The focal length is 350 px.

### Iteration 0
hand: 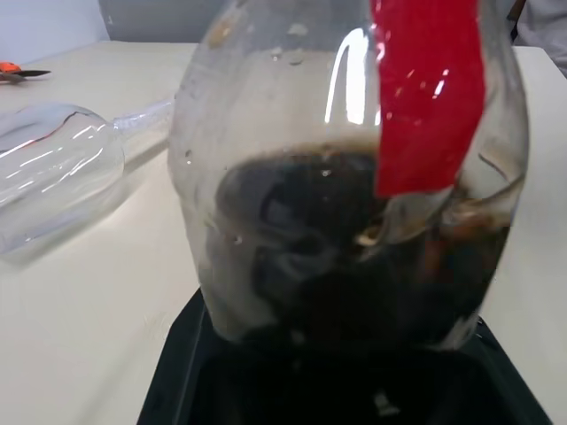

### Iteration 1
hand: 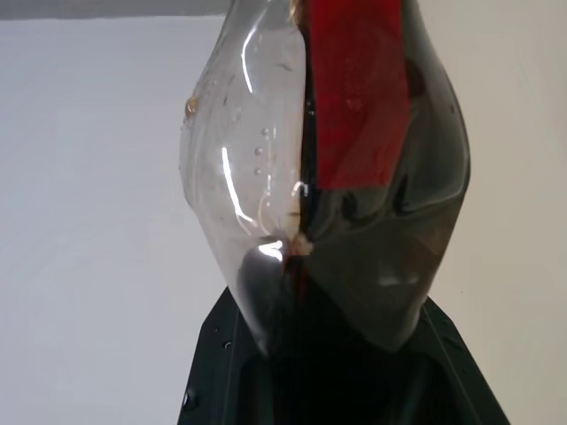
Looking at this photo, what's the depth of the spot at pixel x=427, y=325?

approximately 7.6 centimeters

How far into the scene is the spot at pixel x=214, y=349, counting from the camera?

approximately 6.4 centimeters

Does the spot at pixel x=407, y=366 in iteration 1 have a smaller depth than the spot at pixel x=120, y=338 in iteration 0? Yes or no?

yes

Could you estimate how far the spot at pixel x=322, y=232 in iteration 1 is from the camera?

approximately 7.2 centimeters

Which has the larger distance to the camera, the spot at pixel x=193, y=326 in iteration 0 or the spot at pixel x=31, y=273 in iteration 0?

the spot at pixel x=31, y=273 in iteration 0

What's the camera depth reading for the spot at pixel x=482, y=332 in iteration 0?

approximately 8.9 centimeters

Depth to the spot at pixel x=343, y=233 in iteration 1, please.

approximately 7.2 centimeters

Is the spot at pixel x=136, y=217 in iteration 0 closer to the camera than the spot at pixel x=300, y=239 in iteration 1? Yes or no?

no

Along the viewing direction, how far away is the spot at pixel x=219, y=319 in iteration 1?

approximately 7.1 centimeters

